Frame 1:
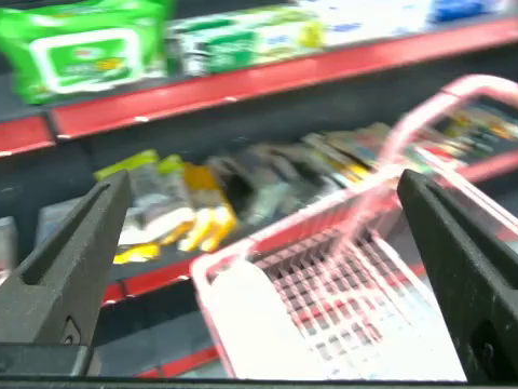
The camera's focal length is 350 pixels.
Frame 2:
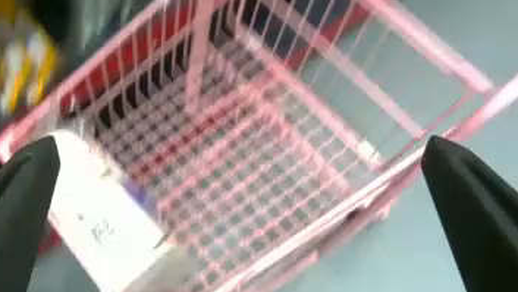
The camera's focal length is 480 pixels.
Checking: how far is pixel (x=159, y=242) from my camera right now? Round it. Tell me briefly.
0.50 m, roughly.
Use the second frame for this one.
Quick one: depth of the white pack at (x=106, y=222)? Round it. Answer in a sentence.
That's 0.50 m.
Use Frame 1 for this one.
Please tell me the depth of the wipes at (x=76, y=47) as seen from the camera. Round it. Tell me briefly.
Depth: 0.42 m.
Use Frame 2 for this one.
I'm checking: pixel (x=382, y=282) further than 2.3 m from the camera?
No
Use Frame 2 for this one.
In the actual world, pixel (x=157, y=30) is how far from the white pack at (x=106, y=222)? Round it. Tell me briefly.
Around 0.48 m, point to point.
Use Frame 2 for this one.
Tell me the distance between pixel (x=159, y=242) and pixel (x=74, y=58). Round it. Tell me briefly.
Roughly 0.46 m in a straight line.
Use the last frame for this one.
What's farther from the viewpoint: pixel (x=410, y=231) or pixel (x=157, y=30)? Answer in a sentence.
That would be pixel (x=410, y=231).
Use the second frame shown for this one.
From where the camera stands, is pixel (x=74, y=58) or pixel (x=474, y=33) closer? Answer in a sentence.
It's pixel (x=74, y=58).
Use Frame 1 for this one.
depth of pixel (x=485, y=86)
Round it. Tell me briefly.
About 0.59 m.
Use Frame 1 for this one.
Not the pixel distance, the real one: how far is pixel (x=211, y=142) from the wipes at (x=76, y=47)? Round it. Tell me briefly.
Roughly 0.53 m.
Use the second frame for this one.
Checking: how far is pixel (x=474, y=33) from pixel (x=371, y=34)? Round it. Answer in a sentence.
It's about 0.31 m.
